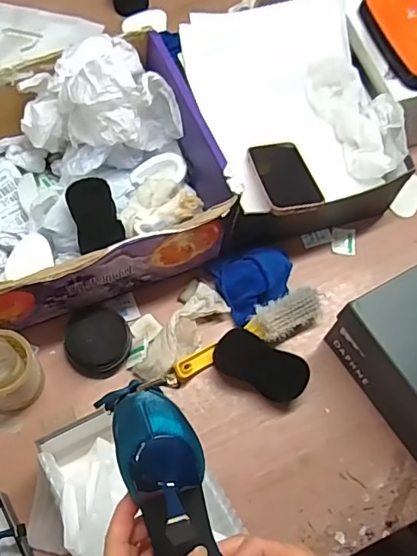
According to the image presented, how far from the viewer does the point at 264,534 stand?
0.593 meters

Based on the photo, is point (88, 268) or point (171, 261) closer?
point (88, 268)

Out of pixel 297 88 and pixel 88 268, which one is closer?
pixel 88 268

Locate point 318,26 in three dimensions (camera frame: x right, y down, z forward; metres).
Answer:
(0.151, -0.346, 0.861)

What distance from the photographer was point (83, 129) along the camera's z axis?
2.386ft

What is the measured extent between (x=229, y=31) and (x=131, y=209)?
312 millimetres

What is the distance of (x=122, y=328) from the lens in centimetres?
68.1

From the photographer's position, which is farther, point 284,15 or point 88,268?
point 284,15

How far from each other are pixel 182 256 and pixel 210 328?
0.110 metres

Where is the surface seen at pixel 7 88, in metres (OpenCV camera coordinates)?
(-0.287, -0.254, 0.751)

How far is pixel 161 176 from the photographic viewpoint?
0.771 meters

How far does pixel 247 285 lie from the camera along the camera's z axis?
28.82 inches

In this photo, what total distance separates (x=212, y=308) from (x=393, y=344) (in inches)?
9.47

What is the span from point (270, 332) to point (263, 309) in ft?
0.109

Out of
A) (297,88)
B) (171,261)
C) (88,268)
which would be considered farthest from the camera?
(297,88)

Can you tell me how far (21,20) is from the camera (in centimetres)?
98.2

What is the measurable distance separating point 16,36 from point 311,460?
27.42 inches

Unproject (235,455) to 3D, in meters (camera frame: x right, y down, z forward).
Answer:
(0.037, 0.241, 0.642)

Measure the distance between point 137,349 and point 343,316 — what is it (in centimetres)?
27.5

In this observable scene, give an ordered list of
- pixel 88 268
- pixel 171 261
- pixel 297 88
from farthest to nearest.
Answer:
1. pixel 297 88
2. pixel 171 261
3. pixel 88 268

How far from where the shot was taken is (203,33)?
835mm

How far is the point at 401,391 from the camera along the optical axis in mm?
624

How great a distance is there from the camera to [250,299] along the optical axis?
725 millimetres
